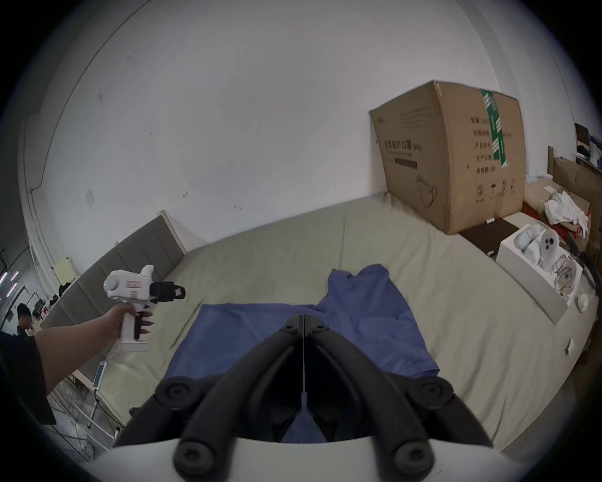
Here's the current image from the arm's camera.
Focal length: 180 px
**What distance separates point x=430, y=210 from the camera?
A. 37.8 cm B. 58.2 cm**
B. 58.2 cm

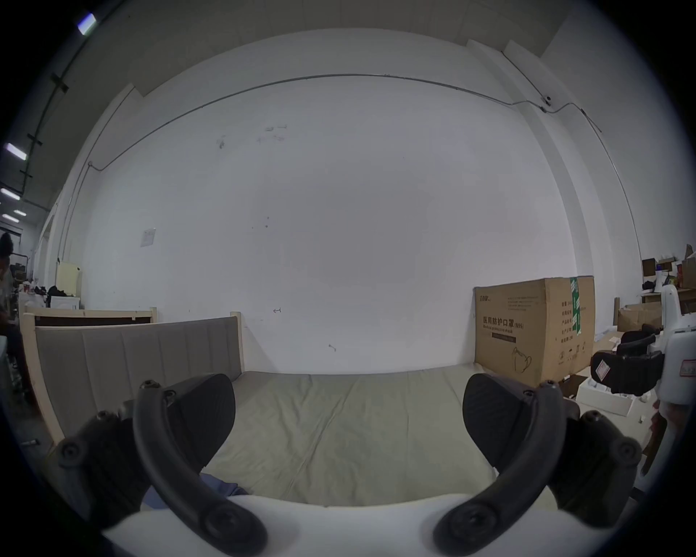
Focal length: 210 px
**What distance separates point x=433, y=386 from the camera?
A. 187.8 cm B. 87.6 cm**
B. 87.6 cm

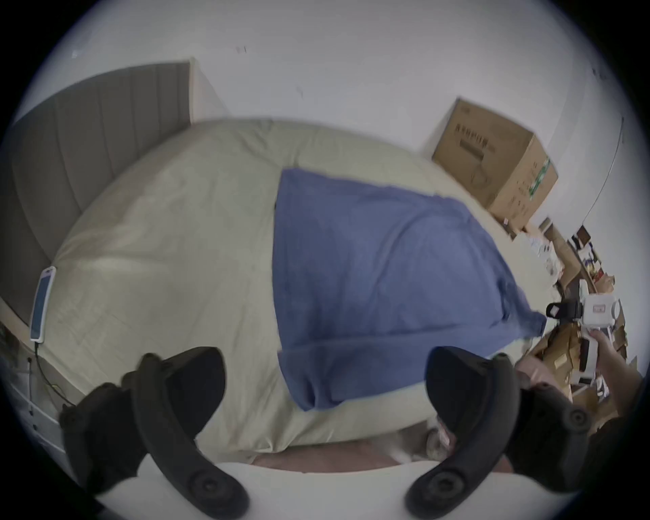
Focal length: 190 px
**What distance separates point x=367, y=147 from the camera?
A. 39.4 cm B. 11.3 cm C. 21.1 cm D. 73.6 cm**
D. 73.6 cm

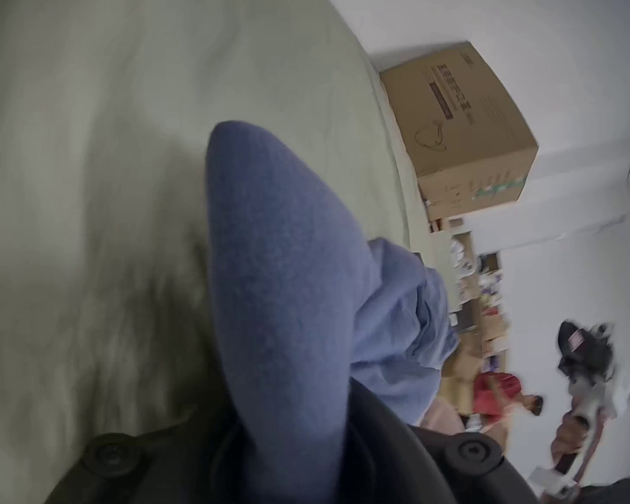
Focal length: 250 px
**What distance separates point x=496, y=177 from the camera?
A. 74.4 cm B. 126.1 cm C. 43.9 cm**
A. 74.4 cm

